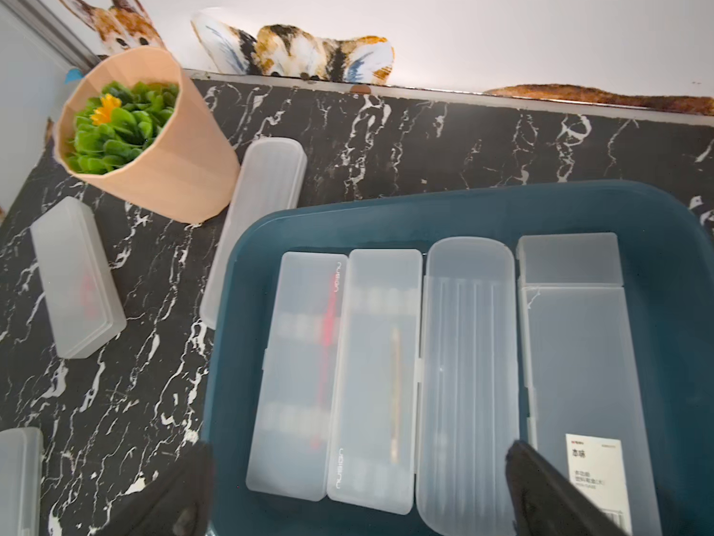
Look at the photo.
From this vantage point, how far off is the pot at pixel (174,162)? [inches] Approx. 11.3 in.
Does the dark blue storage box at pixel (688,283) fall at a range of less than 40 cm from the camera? Yes.
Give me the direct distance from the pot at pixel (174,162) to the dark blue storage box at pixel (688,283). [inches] Approx. 15.7 in.
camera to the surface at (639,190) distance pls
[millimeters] Approx. 221 mm.
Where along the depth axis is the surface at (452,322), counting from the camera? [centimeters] Approx. 26.4 cm.
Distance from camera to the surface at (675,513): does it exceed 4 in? Yes.
